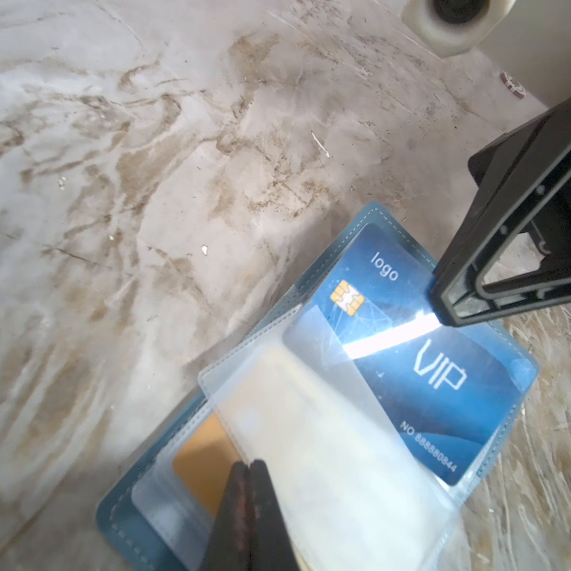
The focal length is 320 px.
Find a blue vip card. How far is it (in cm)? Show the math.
Position in the image: (448, 379)
Endpoints: (325, 278), (499, 427)
Size in pixels = sqrt((499 - 325)^2 + (427 - 278)^2) = 229 px
Physical size: about 8.6 cm
Depth = focal length * physical size / size in pixels = 320 * 8.6 / 229 = 12.0 cm
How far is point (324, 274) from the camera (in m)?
0.132
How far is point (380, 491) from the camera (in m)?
0.110
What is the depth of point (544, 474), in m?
0.160
